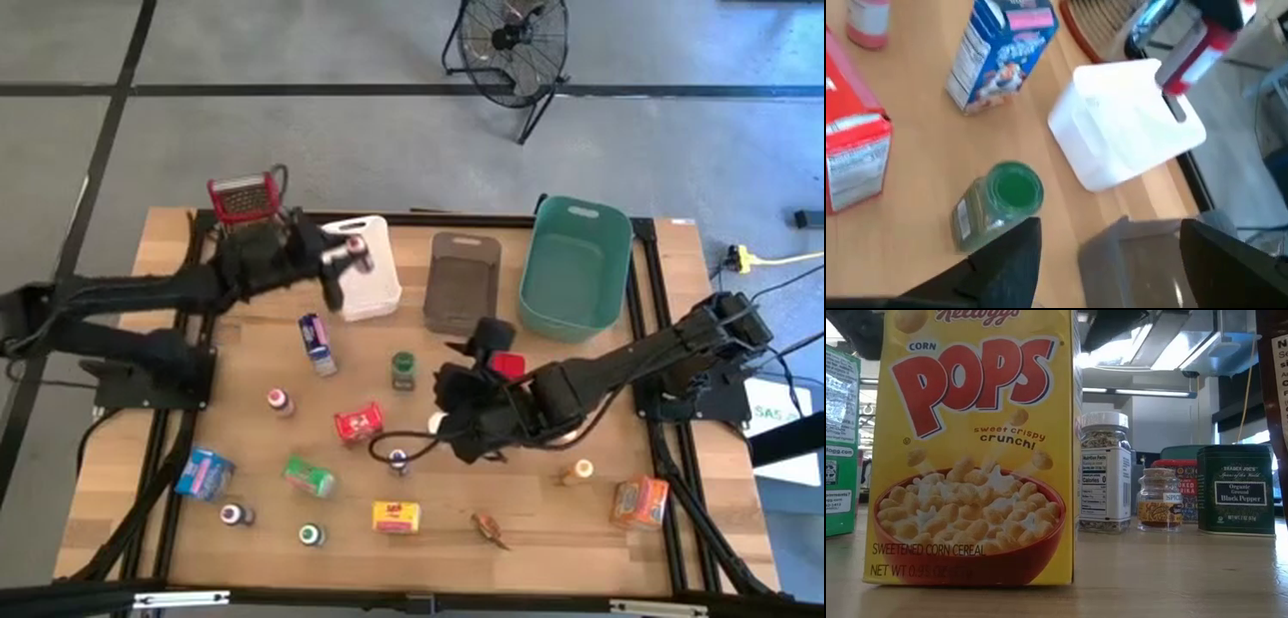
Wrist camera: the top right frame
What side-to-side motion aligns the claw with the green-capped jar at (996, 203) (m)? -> Estimate: 0.071 m left.
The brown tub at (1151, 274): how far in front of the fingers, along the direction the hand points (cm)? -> The brown tub at (1151, 274) is 24.3 cm ahead.
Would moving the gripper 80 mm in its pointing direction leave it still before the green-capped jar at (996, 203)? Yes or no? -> yes
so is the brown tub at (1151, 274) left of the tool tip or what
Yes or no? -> no
